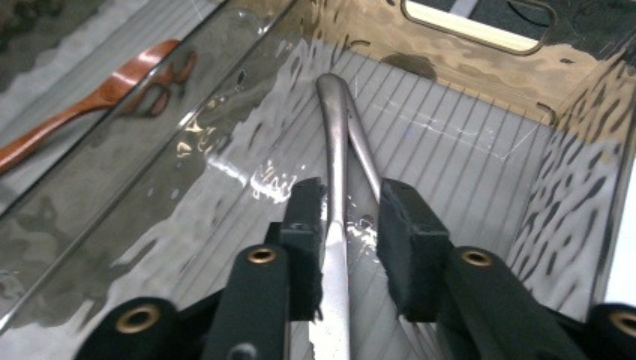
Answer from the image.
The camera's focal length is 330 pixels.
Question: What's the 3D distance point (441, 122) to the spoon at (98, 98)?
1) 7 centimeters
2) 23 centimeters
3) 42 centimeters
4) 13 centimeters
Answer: 2

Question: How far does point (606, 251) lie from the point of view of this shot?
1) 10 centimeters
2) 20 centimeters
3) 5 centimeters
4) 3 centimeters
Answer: 1

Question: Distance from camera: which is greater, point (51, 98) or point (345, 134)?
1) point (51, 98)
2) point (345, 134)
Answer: 1

